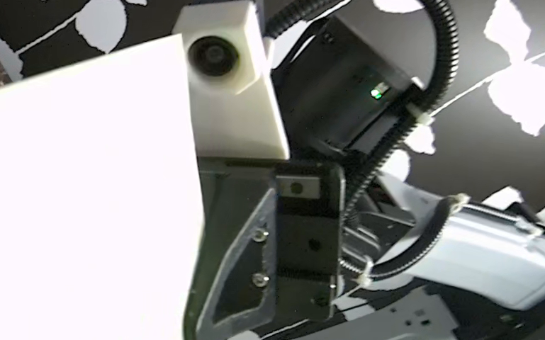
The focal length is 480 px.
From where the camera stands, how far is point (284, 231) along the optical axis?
226mm

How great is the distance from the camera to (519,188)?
891 mm

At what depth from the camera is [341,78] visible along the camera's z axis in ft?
0.89

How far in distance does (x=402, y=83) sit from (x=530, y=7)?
0.60 meters

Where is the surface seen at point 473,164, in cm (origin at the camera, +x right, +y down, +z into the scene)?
(28.0, -0.9, 86.7)

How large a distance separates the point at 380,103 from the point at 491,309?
0.906 feet

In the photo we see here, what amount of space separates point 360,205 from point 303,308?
0.11 metres

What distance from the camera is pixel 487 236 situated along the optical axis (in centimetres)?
41.3

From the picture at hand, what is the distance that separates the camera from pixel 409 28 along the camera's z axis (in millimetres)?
781

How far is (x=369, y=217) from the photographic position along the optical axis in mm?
332

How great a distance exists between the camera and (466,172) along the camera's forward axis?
87.0 cm

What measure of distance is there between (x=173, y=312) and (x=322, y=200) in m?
0.10

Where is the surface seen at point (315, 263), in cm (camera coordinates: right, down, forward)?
(1.5, 3.8, 22.7)

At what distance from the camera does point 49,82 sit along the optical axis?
0.237 feet

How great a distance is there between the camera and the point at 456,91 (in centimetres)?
82.1

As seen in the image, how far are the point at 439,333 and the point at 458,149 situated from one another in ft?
1.35

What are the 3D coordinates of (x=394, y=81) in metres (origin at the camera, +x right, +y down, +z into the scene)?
(0.057, -0.044, 0.282)
